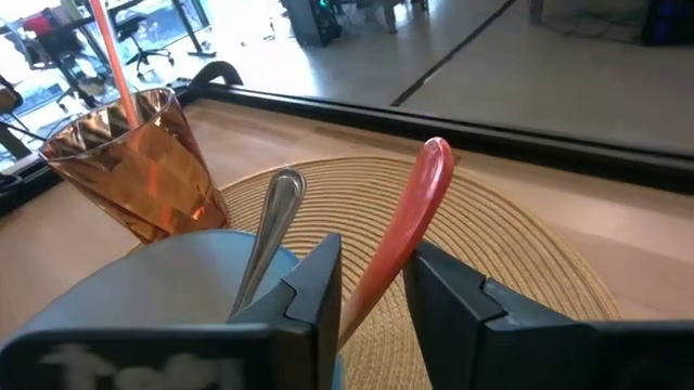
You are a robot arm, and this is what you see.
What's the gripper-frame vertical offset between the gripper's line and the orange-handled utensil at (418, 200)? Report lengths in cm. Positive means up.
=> +2.1
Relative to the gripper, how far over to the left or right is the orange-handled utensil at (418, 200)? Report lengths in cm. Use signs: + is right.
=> +0.8
